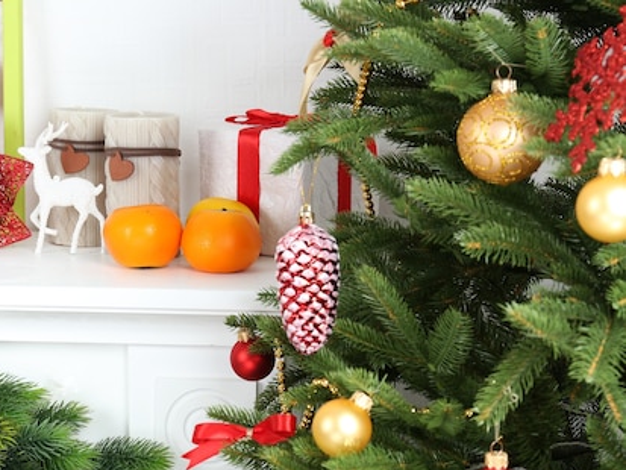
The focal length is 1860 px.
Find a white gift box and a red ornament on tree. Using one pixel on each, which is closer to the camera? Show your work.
White gift box: pixel (276, 187), depth: about 180.7 cm
Red ornament on tree: pixel (308, 284), depth: about 145.9 cm
Depths: 145.9 < 180.7
Answer: red ornament on tree
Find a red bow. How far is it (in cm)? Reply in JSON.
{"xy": [235, 432], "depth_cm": 153.4}
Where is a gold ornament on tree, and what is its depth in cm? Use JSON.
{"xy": [497, 137], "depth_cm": 135.0}
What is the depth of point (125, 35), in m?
1.962
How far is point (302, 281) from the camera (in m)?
1.461
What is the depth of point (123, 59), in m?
1.967
